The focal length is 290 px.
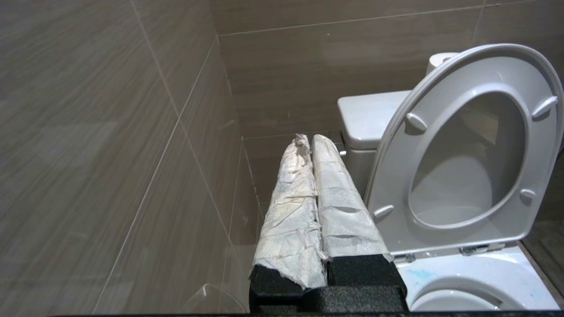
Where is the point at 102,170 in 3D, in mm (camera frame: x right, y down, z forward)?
(-157, 6, 247)

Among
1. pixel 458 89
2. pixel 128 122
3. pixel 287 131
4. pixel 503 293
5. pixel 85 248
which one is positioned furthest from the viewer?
pixel 287 131

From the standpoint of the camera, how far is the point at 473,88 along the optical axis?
1.557 feet

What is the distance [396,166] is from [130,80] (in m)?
0.457

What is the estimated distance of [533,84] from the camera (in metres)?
0.478

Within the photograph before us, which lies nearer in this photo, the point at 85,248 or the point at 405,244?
the point at 85,248

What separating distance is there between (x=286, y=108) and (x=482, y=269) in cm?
63.4

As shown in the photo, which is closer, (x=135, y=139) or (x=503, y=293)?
(x=135, y=139)

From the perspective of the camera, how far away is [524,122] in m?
0.504

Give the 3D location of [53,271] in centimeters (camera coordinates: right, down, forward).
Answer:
(-15.5, 7.3, 19.1)

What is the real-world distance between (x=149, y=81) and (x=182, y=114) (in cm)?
9.4

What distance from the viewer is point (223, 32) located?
69.1 centimetres

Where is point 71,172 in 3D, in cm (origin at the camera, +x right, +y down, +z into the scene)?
(-15.8, 0.7, 21.2)

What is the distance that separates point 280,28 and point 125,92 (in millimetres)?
503

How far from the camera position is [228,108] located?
0.741m

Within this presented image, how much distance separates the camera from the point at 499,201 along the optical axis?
0.621 m

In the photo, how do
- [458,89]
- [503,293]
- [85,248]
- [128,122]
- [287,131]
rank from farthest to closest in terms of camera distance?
[287,131], [503,293], [458,89], [128,122], [85,248]

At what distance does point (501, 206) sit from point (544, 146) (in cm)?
15.6

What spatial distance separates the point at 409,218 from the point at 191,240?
450mm

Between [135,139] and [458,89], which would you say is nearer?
[135,139]

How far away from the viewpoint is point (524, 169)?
56.4cm

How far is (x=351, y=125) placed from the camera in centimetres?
59.4

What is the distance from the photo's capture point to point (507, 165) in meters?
0.578
